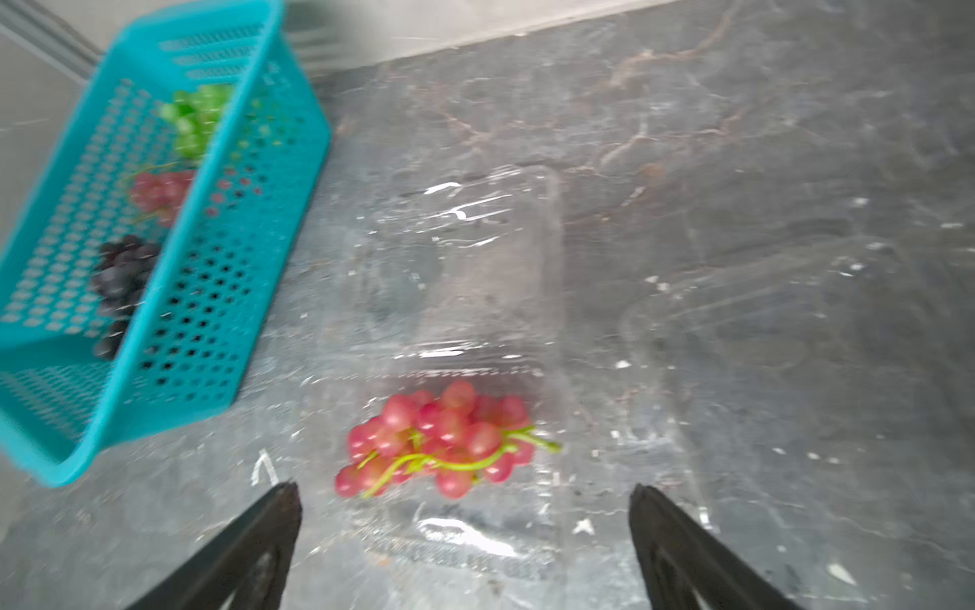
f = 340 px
Side of the teal basket at pixel (79, 403) with respect to the end effector: left or right?

Left.

Robot, how far forward along the tool axis is the teal basket at pixel (79, 403) from your fingertips?

Roughly 14.8 centimeters.

